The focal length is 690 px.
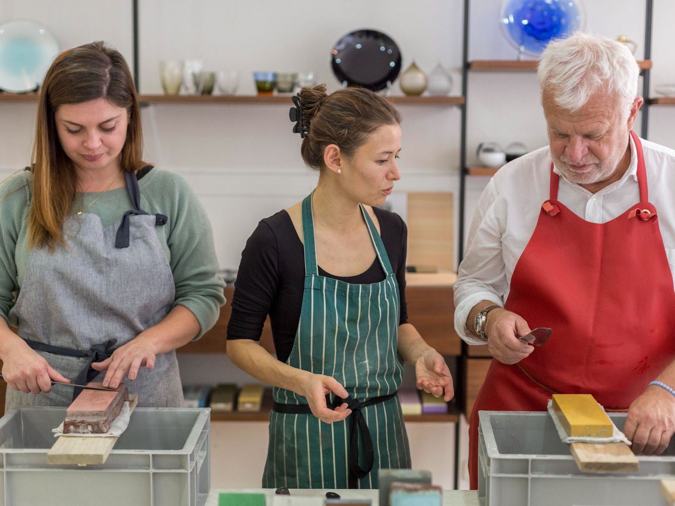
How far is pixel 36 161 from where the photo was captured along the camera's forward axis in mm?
1537

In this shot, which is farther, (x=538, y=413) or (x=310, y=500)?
(x=538, y=413)

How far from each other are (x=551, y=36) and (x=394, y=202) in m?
1.02

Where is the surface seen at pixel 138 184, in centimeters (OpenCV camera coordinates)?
(-46, -16, 160)

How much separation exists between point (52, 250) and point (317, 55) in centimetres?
207

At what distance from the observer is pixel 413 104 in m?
3.22

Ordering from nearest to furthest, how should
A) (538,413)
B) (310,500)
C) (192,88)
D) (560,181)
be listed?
(310,500)
(538,413)
(560,181)
(192,88)

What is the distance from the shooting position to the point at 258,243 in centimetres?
149

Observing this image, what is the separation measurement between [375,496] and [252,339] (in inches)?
16.9

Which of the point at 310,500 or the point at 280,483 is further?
the point at 280,483

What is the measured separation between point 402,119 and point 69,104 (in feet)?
2.31

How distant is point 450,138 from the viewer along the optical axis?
333 centimetres

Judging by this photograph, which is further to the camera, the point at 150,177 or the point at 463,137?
the point at 463,137

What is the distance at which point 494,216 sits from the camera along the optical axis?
160 cm

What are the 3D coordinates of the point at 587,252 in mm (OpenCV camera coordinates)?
(541, -2, 1488)

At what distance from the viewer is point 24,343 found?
4.71 feet

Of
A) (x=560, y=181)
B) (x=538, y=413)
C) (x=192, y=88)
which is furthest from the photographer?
(x=192, y=88)

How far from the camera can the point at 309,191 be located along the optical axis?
3.34m

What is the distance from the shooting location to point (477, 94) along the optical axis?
130 inches

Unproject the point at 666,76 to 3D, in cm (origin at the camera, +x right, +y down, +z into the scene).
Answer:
(156, -84, 326)

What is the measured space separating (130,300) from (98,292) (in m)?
0.07

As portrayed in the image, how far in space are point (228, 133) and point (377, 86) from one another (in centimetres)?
78

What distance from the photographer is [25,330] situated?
156cm
